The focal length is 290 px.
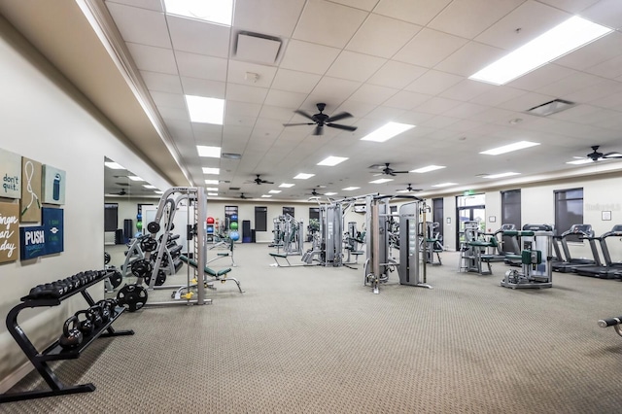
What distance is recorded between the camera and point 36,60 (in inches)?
99.7

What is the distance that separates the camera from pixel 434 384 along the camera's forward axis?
2.23m

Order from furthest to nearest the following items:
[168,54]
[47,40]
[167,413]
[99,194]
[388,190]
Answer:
[388,190] > [99,194] > [168,54] > [47,40] > [167,413]

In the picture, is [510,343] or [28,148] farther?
[510,343]

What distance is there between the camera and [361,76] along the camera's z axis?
11.2 ft

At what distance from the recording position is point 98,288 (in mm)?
3834

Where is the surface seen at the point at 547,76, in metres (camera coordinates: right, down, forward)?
(2.69, -1.49, 3.30)

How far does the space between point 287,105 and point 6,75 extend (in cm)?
288

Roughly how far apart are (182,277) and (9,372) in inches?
177

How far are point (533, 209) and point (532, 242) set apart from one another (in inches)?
193

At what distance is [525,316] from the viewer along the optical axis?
12.7ft

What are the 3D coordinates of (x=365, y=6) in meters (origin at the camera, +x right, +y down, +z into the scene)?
(0.43, -1.59, 2.30)

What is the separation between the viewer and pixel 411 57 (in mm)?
3012

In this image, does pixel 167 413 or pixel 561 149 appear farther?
pixel 561 149

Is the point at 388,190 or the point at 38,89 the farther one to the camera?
the point at 388,190

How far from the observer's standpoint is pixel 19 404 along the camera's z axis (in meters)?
2.01

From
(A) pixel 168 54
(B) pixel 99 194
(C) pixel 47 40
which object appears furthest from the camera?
(B) pixel 99 194

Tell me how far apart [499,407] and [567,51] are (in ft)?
10.6

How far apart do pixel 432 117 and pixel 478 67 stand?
1472mm

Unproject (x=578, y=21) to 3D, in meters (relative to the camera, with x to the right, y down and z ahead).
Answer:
(2.25, -1.56, 2.44)

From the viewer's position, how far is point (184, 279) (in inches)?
253

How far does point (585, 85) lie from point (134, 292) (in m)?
6.29

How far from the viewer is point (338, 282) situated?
20.1 ft
